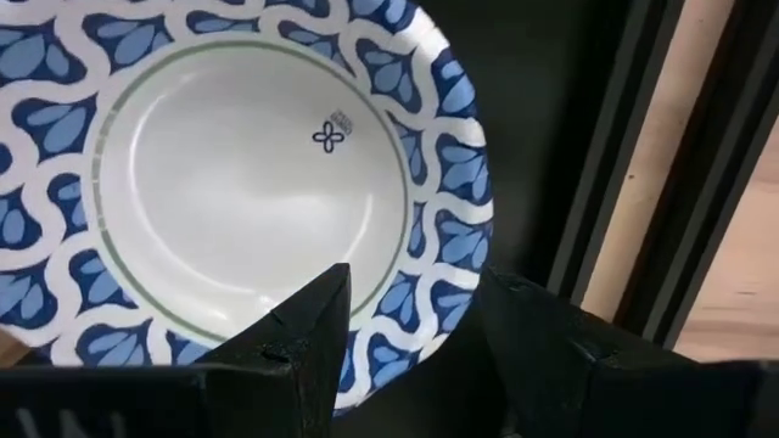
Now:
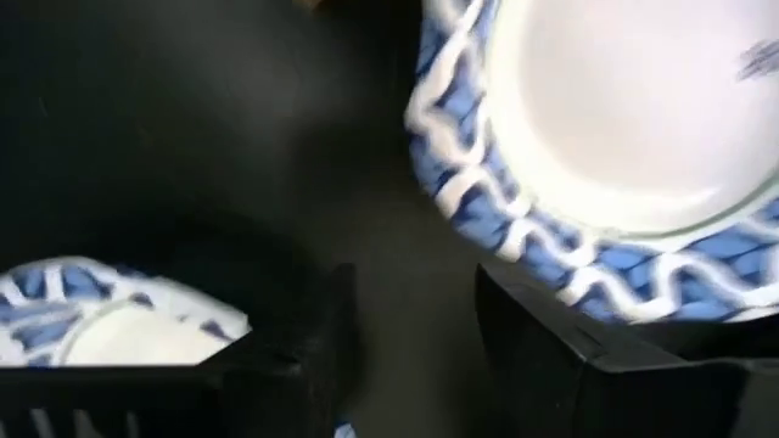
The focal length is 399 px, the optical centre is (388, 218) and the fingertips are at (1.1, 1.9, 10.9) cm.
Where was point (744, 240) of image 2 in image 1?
[404, 284]
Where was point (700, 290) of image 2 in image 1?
[385, 352]
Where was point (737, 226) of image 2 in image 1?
[398, 274]
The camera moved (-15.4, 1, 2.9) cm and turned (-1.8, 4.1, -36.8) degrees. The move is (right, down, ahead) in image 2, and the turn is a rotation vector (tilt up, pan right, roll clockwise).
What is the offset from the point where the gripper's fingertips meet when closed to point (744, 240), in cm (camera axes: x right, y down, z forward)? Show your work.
In image 1: (404, 284)
Lens distortion: small
Without the rotation = (404, 284) rotated by (1.8, -4.1, 36.8) degrees = (339, 260)
Shift in x = 339 − 744 = -405 px
Pixels from centre = 339 − 388 = -49 px
Depth = (focal length × move right − pixels from centre × move ahead) / shift = (399 × (-15.4) − (-49) × 2.9) / (-405) = (-6144.6 − (-142.1)) / (-405) = -6002.5 / (-405) = 14.8 cm
Right of the camera ≈ 13.4 cm
Down from the camera ≈ 0.8 cm
Offset = (right, down, depth) − fingertips = (13.4, 0.8, 14.8) − (1.1, 1.9, 10.9) = (12.3, -1.1, 3.9) cm
If I closed now, would that point be between the fingertips? no
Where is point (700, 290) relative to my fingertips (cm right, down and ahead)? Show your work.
In image 1: (385, 352)
Lens distortion: small
Without the rotation = (385, 352) rotated by (1.8, -4.1, 36.8) degrees = (282, 303)
Shift in x = 282 − 700 = -418 px
Pixels from centre = 282 − 388 = -106 px
Depth = (focal length × move right − pixels from centre × move ahead) / shift = (399 × (-15.4) − (-106) × 2.9) / (-418) = (-6144.6 − (-307.4)) / (-418) = -5837.2 / (-418) = 14.0 cm
Right of the camera ≈ 11.1 cm
Down from the camera ≈ 2.6 cm
Offset = (right, down, depth) − fingertips = (11.1, 2.6, 14.0) − (1.1, 1.9, 10.9) = (10.0, 0.7, 3.1) cm
If I closed now, would that point be between the fingertips? no
